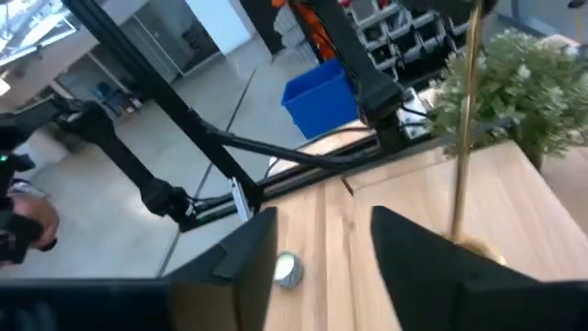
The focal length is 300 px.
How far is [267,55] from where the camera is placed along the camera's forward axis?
193.85 inches

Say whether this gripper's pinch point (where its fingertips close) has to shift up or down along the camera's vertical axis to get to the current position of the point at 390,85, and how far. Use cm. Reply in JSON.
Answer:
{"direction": "up", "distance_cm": 16.9}

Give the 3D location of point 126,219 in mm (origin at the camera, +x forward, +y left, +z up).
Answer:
(3391, 1941, -594)

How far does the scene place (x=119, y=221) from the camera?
3.478m

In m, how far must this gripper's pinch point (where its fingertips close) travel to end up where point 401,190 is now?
0.288

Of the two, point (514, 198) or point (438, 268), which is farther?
point (514, 198)

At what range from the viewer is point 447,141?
0.395 meters

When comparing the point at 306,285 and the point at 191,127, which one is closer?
the point at 306,285

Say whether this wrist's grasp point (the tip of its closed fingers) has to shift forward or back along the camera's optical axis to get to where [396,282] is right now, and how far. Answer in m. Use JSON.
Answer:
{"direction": "back", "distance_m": 0.024}

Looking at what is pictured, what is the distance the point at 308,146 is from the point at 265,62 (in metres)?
4.375

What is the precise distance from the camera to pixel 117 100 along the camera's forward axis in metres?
5.415

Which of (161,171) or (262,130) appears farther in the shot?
(161,171)

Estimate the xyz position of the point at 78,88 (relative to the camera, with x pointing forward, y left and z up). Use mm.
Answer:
(5008, 3691, 1340)

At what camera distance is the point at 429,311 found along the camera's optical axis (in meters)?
0.068

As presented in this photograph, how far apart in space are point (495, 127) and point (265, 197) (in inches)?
20.98

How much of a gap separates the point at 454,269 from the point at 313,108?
2267mm

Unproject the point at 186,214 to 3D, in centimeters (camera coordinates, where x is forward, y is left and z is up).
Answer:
(83.6, 30.5, -13.3)

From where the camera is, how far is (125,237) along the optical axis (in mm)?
3079

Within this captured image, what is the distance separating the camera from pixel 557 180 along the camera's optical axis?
42.1 cm

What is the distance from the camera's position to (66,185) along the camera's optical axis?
526.6cm

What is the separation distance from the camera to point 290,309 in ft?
1.660

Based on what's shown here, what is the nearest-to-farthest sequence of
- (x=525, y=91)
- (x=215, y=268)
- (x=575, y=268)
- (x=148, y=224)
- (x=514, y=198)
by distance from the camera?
(x=215, y=268) < (x=575, y=268) < (x=514, y=198) < (x=525, y=91) < (x=148, y=224)

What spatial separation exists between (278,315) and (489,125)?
430mm

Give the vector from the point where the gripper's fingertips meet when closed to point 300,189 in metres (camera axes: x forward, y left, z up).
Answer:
(0.615, -0.003, -0.036)

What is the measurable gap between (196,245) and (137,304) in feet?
8.158

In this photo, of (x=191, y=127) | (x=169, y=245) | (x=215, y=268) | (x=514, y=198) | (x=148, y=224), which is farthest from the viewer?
(x=148, y=224)

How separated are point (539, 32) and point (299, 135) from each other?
6.016 ft
